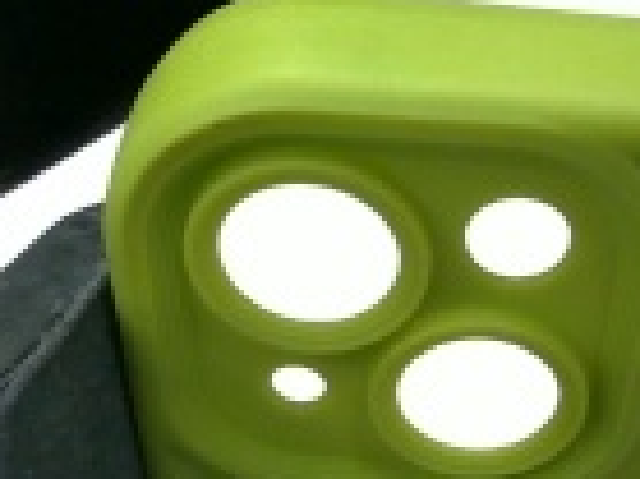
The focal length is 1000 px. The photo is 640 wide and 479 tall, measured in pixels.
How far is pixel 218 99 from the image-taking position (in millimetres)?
68

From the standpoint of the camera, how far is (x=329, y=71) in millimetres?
69

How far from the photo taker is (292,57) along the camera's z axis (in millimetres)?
70

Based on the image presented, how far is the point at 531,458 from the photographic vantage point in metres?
0.08

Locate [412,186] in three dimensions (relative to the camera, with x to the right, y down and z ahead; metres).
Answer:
(0.007, -0.004, 0.072)

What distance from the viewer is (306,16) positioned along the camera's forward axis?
74mm

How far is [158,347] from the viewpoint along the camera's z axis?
7.9 cm

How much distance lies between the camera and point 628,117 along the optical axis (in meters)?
0.07

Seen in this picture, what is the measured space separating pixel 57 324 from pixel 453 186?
0.095ft

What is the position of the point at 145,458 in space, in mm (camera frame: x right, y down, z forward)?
(-14, 18, 87)

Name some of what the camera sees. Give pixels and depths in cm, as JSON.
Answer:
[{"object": "case", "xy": [628, 292], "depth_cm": 7.1}]

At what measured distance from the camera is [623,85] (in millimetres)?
67

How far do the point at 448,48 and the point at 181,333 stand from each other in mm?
30

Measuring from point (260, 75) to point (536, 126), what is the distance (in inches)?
0.74
